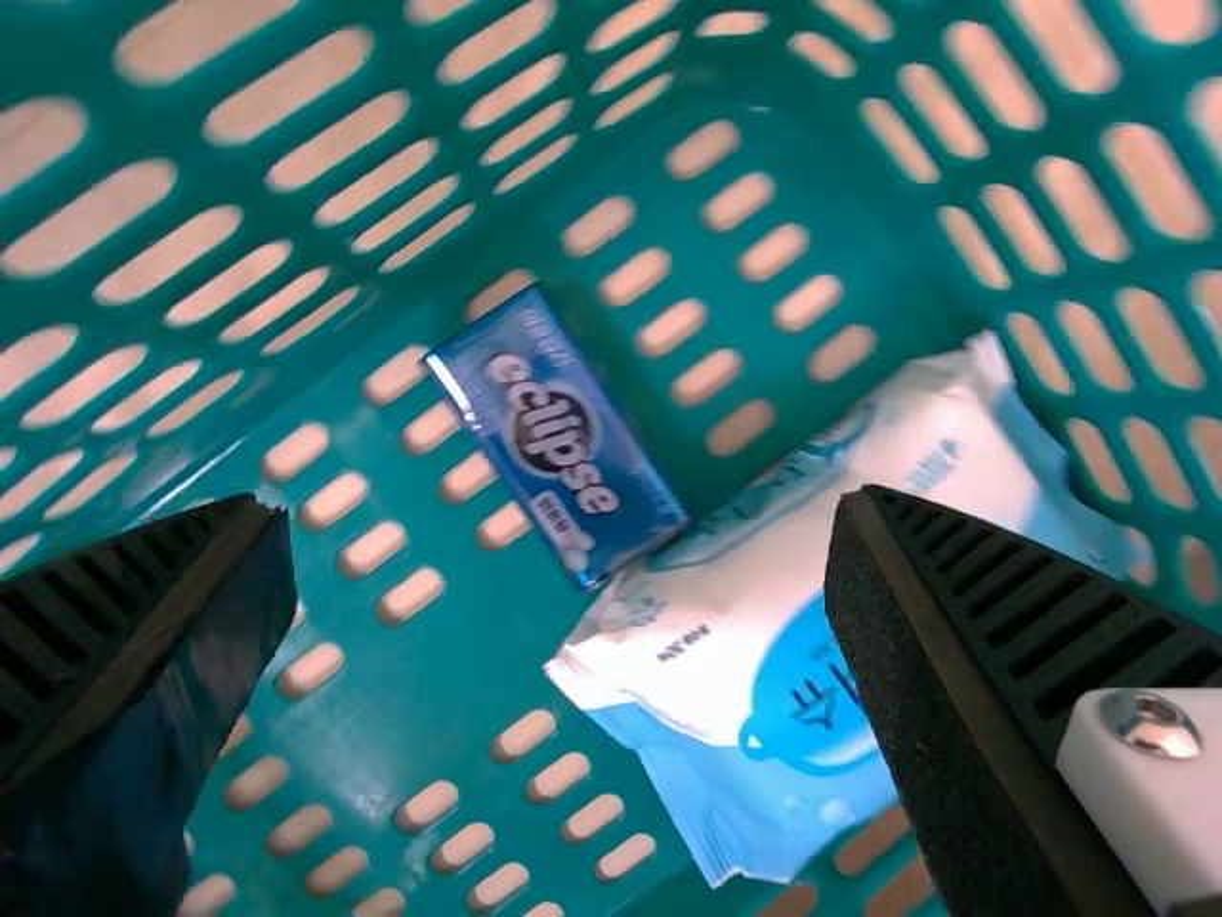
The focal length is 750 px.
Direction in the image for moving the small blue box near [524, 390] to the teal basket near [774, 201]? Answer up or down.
Up.

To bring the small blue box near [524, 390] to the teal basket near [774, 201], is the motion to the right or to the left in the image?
Right.

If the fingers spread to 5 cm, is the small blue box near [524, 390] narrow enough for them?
Yes.

